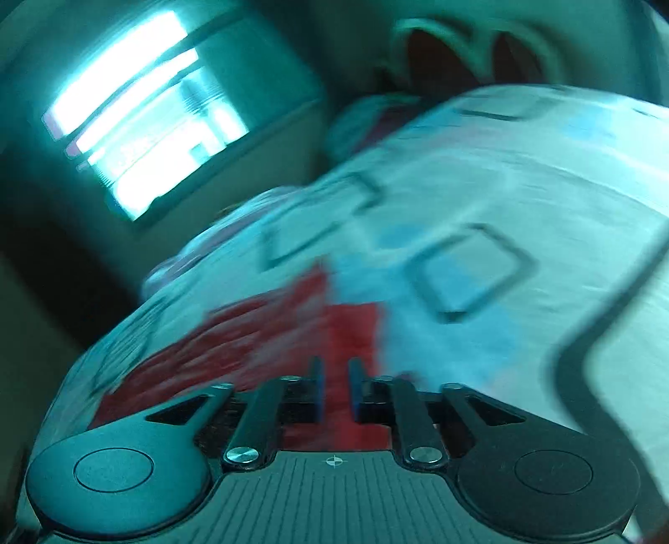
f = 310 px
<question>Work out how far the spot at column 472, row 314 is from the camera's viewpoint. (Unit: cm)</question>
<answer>27 centimetres</answer>
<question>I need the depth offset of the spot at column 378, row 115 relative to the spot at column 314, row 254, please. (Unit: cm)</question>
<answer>86 centimetres</answer>
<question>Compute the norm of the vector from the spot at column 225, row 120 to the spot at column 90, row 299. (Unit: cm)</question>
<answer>161 centimetres</answer>
